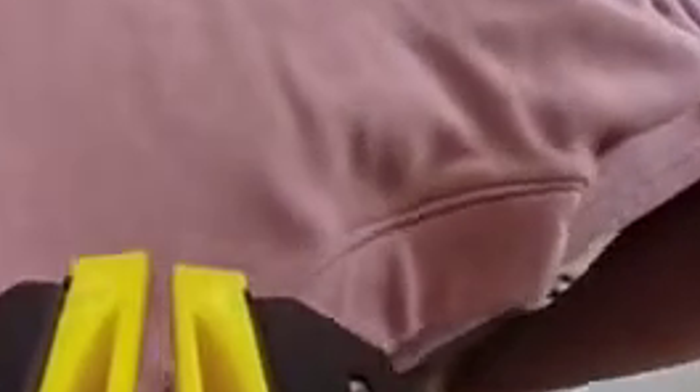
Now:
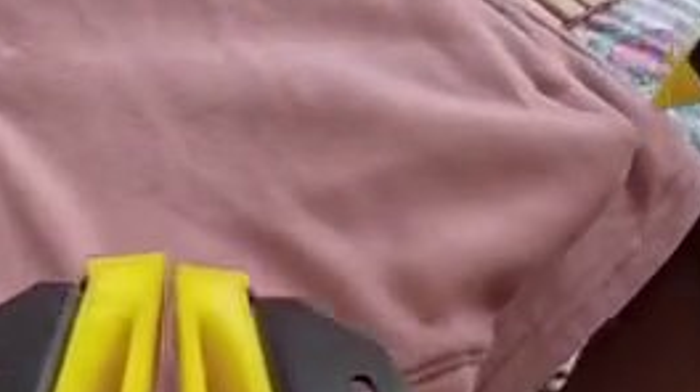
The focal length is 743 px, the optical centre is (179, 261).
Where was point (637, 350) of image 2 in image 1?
[663, 255]
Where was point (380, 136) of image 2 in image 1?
out of view
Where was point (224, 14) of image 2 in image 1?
out of view
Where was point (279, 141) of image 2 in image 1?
out of view
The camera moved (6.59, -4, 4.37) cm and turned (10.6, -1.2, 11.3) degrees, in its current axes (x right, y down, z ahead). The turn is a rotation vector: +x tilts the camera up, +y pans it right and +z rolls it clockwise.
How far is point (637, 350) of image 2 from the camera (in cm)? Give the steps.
Match in image 1: (663, 255)
Lens distortion: too large to triangulate
Depth by eye ~ 37.9 cm
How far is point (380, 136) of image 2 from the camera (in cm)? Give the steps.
Match in image 1: out of view, so can't triangulate
Depth by eye ~ 24.3 cm
